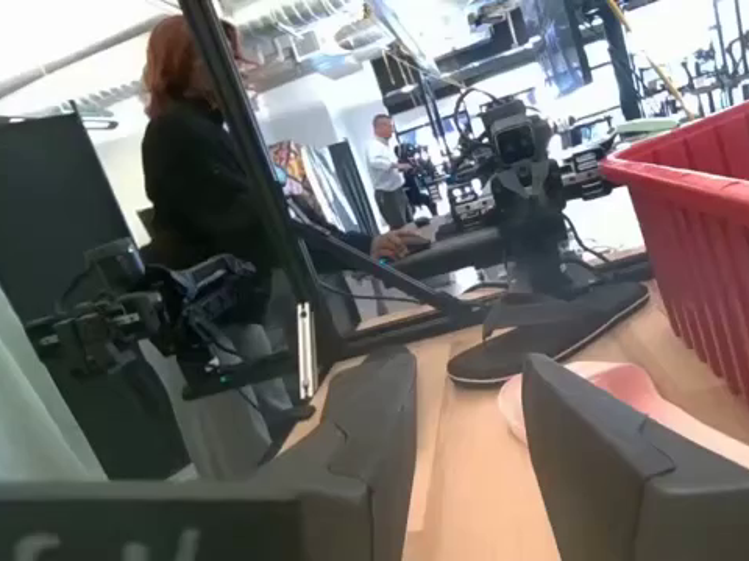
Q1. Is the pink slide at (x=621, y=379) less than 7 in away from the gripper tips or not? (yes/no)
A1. No.

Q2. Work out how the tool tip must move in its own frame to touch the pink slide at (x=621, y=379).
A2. 5.5 in right, 6.1 in down, 9.9 in forward.

